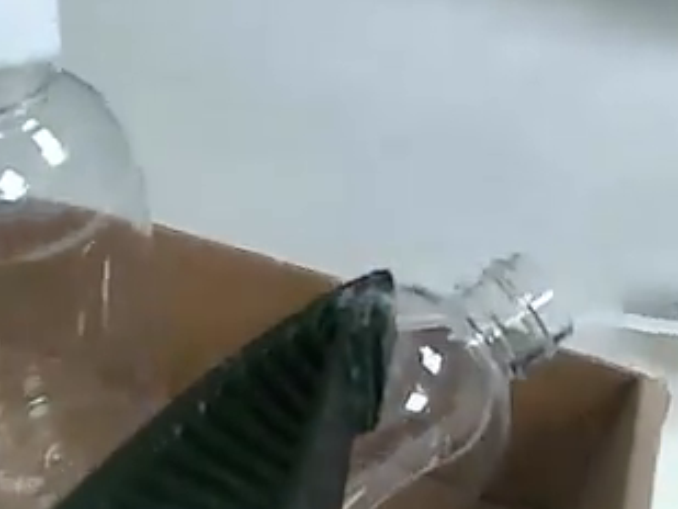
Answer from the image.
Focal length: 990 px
Give me the range from the camera to the spot at pixel [354, 262]. Report lengths in centimeters. 26.2 centimetres
Work out whether the spot at pixel [540, 16] or the spot at pixel [426, 163] is the more distant one. the spot at pixel [540, 16]
Estimate depth: the spot at pixel [628, 387]. Report lengths in centimeters. 18.8 centimetres
depth from camera for the spot at pixel [499, 121]
Report lengths in centimeters. 30.7 centimetres
Depth estimate for the spot at pixel [648, 167], please. Report lengths in centimeters. 29.6 centimetres
